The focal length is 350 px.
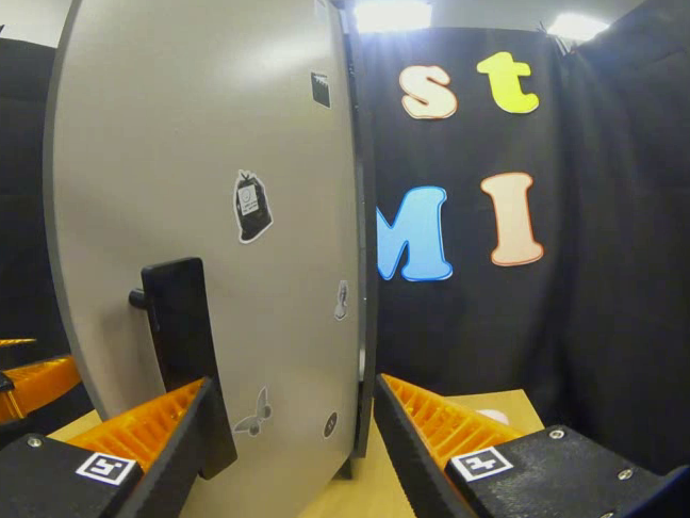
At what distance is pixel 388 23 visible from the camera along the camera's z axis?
1057 millimetres

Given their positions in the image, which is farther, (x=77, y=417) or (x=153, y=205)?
(x=77, y=417)

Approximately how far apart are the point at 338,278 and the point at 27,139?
53.43 inches

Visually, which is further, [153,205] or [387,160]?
[387,160]

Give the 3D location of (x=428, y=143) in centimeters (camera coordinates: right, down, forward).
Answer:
(26.7, -39.2, 96.3)

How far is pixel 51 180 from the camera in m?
0.10

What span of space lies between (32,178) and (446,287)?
149.3 cm

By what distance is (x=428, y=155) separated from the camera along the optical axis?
3.148ft

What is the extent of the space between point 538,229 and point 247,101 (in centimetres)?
93.5

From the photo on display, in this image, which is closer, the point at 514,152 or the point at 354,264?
the point at 354,264

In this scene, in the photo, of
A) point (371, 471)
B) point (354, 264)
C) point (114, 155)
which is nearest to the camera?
point (114, 155)

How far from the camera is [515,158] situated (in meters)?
0.92

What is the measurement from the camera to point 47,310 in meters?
0.84

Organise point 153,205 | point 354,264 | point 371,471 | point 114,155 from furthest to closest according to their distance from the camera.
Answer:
point 371,471 > point 354,264 > point 153,205 > point 114,155

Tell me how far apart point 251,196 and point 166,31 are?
0.476 ft

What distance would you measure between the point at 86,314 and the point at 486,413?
87.1cm

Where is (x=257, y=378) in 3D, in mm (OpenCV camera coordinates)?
(-67, 111, 252)

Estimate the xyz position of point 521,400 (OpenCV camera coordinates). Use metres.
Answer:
(0.482, 0.430, 0.745)

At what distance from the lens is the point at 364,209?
421mm

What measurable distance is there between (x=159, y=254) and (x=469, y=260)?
88.7 cm

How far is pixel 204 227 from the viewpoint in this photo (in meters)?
0.19

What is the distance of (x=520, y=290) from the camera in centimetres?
89.6

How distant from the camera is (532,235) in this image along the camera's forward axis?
0.89m
